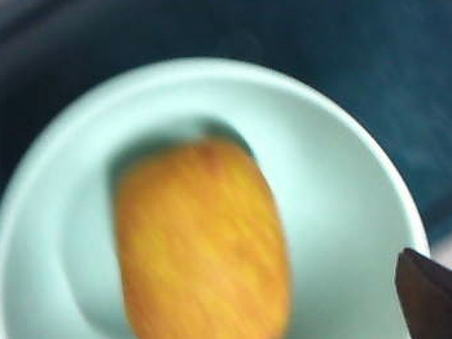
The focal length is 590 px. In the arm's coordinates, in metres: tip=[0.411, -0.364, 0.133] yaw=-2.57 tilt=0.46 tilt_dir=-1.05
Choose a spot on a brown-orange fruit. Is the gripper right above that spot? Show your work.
Brown-orange fruit: pixel (202, 256)
Spot straight below the gripper: (181, 243)
Error right in the image ≈ 0.007 m
Error up in the image ≈ -0.004 m
Image right, in the arm's axes = (cos(yaw), sin(yaw)) = (cos(-2.57), sin(-2.57)) = (-0.841, -0.541)
Image up, in the arm's axes = (-sin(yaw), cos(yaw)) = (0.541, -0.841)
Move = error right × image right + error up × image up = 0.007 × (-0.841, -0.541) + (-0.004) × (0.541, -0.841) = (-0.008, 0.000) m
Target = tip + move = (0.411, -0.364) + (-0.008, 0.000) = (0.403, -0.364) m
Length of the move = √((-0.008)² + 0.000²) = 0.008 m
Lined up (within 0.02 m)? 0.008 < 0.02, so yes
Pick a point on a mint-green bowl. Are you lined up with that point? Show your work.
Mint-green bowl: pixel (346, 174)
Spot straight below the gripper: (181, 243)
Error right in the image ≈ 0.052 m
Error up in the image ≈ 0.021 m
Image right, in the arm's axes = (cos(yaw), sin(yaw)) = (cos(-2.57), sin(-2.57)) = (-0.841, -0.541)
Image up, in the arm's axes = (-sin(yaw), cos(yaw)) = (0.541, -0.841)
Move = error right × image right + error up × image up = 0.052 × (-0.841, -0.541) + 0.021 × (0.541, -0.841) = (-0.032, -0.046) m
Target = tip + move = (0.411, -0.364) + (-0.032, -0.046) = (0.379, -0.410) m
Length of the move = √((-0.032)² + (-0.046)²) = 0.056 m
Lined up (within 0.02 m)? 0.056 ≥ 0.02, so no
